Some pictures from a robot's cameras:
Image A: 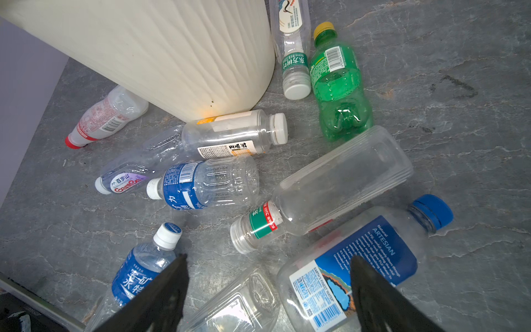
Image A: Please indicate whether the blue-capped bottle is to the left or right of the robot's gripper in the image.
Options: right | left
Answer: right
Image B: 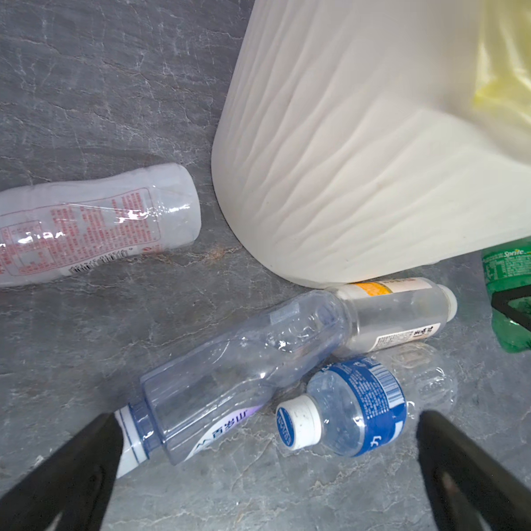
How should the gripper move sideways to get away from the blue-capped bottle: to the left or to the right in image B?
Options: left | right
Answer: left
